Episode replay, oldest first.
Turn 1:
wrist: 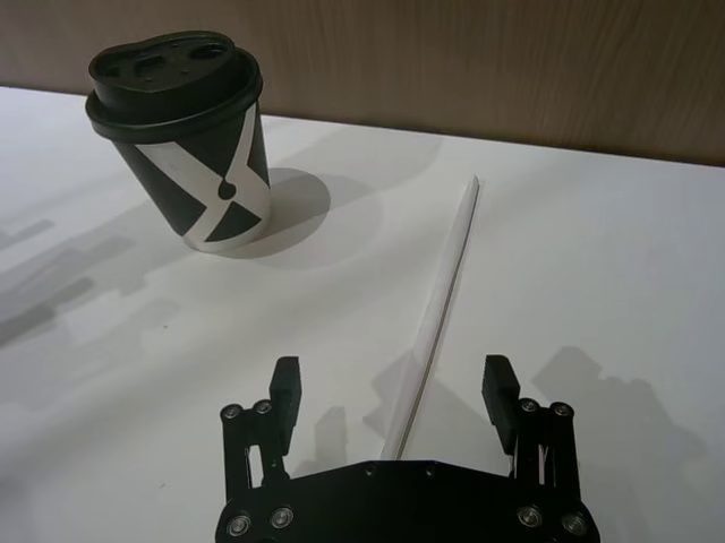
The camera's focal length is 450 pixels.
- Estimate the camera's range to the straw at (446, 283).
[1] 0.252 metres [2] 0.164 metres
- 1
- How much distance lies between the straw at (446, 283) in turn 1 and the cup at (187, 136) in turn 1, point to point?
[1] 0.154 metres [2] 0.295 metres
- 1
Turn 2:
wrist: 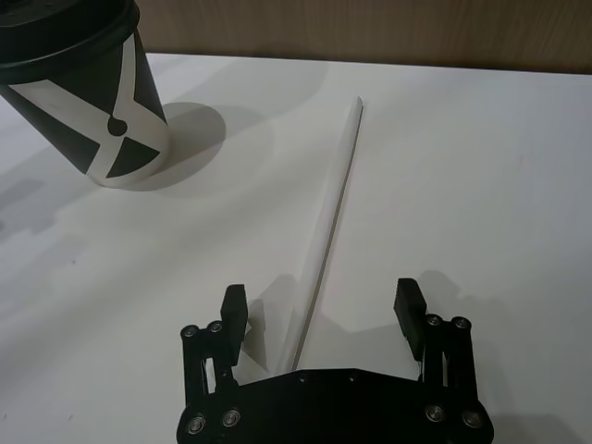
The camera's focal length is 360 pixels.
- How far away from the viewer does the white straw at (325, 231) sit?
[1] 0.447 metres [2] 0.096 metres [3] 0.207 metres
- 3
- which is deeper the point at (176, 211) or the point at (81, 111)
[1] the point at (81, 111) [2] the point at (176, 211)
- 2
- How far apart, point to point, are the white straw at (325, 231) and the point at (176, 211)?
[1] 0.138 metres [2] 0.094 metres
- 2
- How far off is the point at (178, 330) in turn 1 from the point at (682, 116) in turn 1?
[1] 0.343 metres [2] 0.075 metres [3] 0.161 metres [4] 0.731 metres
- 1
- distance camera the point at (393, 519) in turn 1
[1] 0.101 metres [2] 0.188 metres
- 1
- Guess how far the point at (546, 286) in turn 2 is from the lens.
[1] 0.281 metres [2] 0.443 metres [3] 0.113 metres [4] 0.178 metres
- 4
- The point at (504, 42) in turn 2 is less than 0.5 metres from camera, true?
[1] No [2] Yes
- 2
